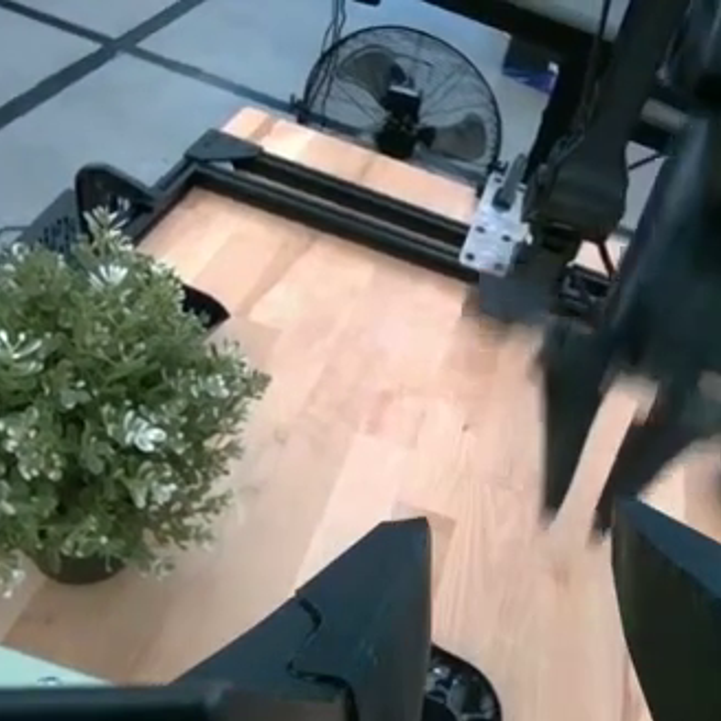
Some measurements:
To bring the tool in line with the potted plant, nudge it left.
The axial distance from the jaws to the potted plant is 0.167 meters.
